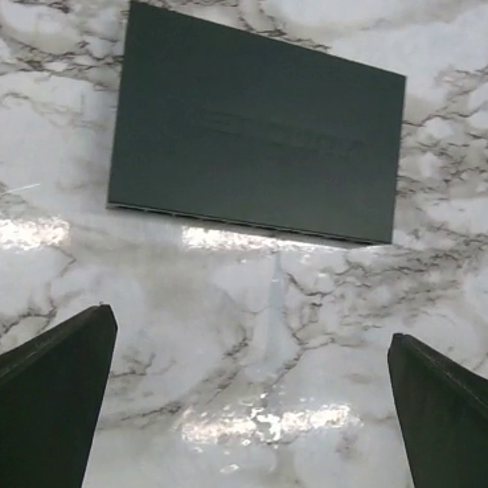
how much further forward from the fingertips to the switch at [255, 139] The approach depth from the fingertips to the switch at [255, 139] is about 0.147 m.
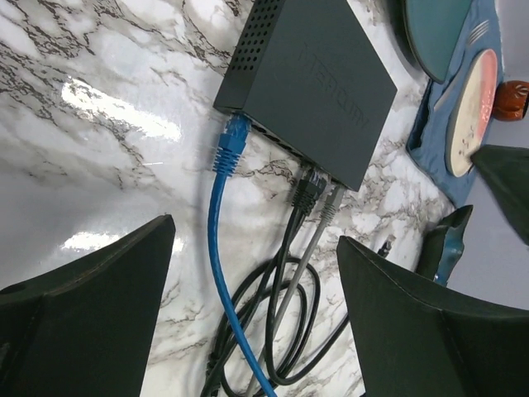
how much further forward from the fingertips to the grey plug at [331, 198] The approach depth from the fingertips to the grey plug at [331, 198] is about 0.101 m.
